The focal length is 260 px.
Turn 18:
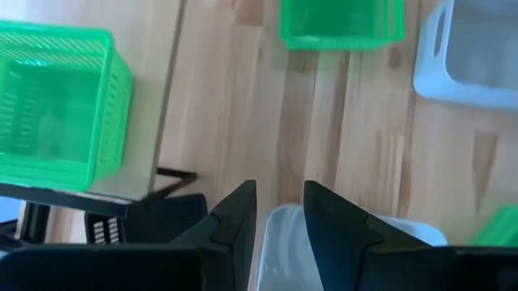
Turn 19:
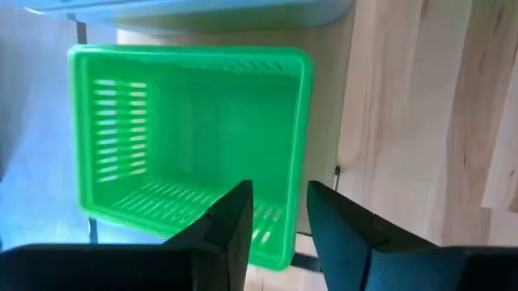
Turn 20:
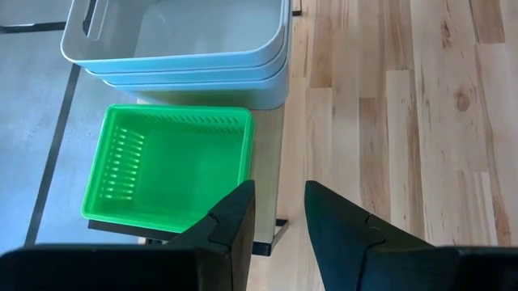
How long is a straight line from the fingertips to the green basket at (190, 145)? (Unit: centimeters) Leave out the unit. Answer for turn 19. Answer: 12.6
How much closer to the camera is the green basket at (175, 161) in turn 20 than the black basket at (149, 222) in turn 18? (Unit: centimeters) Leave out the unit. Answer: 6.3
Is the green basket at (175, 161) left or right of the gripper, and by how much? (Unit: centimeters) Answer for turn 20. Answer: 11.2 left
